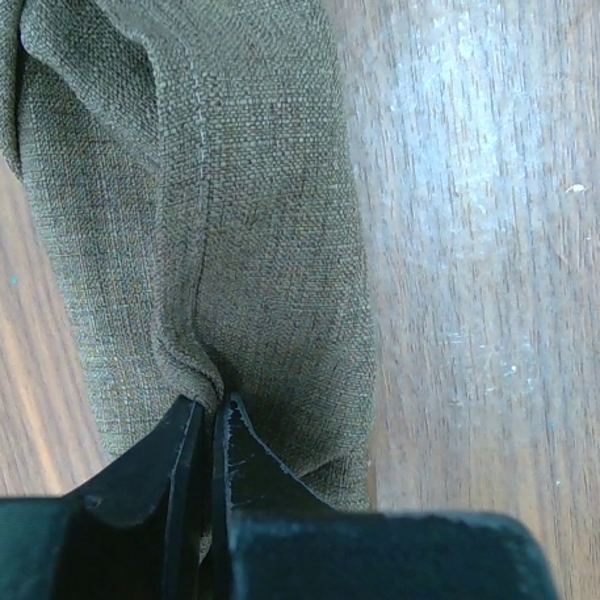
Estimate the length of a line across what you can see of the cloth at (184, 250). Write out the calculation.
Actual size ~ 8.8 cm
Endpoints: (54, 270), (360, 224)
Size in the image = sqrt((360 - 54)**2 + (270 - 224)**2) = 309 px
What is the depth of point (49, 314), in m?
0.165
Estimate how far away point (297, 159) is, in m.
0.128
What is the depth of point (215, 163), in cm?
12.6
